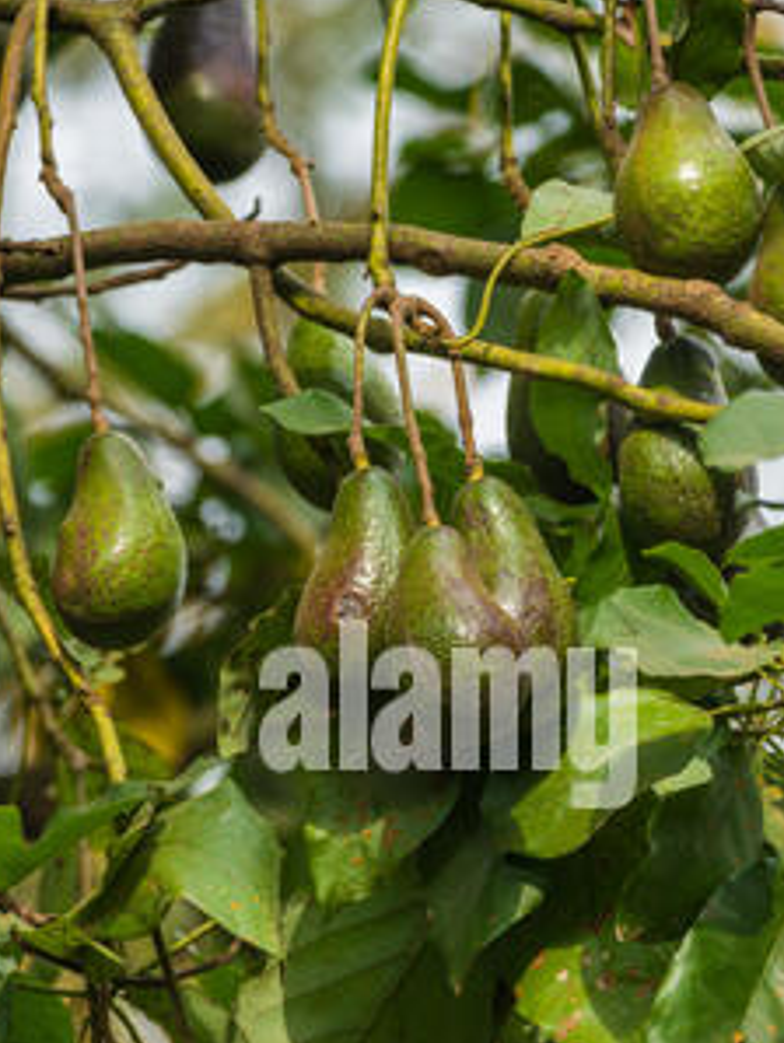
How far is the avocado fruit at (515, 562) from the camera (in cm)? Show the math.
Edge pixels: (470, 477), (561, 654)
Real size ≈ 9.6 cm
Apparent size = sqrt((561 - 470)^2 + (654 - 477)^2) = 199 px
Focal length ≈ 9310 px
Distance = focal length * real size / apparent size = 9310 * 9.6 / 199 = 449.1 cm
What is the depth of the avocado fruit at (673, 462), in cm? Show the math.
Edge pixels: (670, 327), (694, 549)
Real size ≈ 11.2 cm
Apparent size = sqrt((694 - 670)^2 + (549 - 327)^2) = 223 px
Distance = focal length * real size / apparent size = 9310 * 11.2 / 223 = 467.6 cm
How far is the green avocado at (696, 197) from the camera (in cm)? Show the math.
Edge pixels: (682, 85), (683, 279)
Real size ≈ 9.6 cm
Apparent size = sqrt((683 - 682)^2 + (279 - 85)^2) = 194 px
Distance = focal length * real size / apparent size = 9310 * 9.6 / 194 = 460.7 cm
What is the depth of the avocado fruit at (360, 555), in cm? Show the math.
Edge pixels: (388, 473), (323, 656)
Real size ≈ 9.4 cm
Apparent size = sqrt((388 - 323)^2 + (656 - 473)^2) = 194 px
Distance = focal length * real size / apparent size = 9310 * 9.4 / 194 = 451.1 cm
